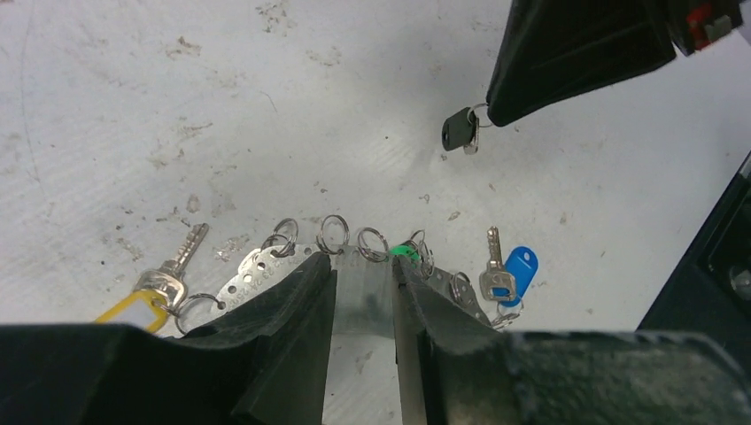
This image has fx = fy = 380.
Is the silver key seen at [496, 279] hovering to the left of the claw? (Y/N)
N
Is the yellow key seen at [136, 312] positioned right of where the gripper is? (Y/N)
N
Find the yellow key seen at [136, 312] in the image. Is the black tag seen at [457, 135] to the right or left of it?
right
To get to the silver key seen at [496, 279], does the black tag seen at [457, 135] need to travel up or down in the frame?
down
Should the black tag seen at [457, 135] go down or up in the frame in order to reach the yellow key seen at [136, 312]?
down
